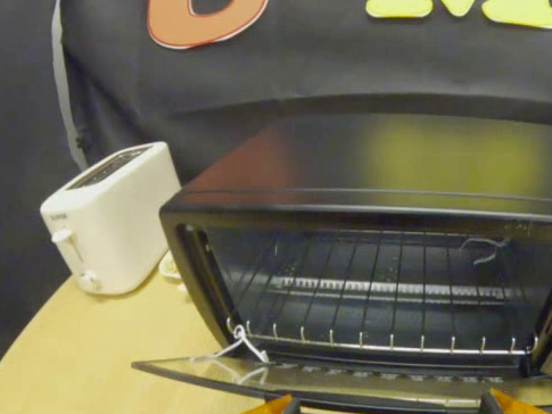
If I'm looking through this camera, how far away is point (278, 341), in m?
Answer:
approx. 0.290 m
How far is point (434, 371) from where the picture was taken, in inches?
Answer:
approx. 9.2 in
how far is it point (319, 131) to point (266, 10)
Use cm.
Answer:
approx. 43.1 cm
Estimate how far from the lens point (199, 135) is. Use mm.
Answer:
approx. 733 mm
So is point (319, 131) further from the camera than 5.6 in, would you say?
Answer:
yep
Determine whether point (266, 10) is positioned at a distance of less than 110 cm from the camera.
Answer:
yep
